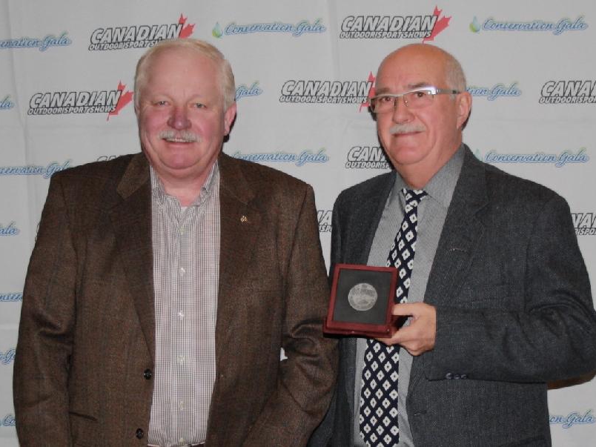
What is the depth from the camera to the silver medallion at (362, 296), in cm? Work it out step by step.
Edges: (347, 296), (377, 296)
Real span parallel to the image plane ≈ 9.7 cm
Span in the image = 377 - 347 = 30 px
Focal length ≈ 660 px
Distance = focal length · real span / span in the image = 660 · 9.7 / 30 = 213.4 cm
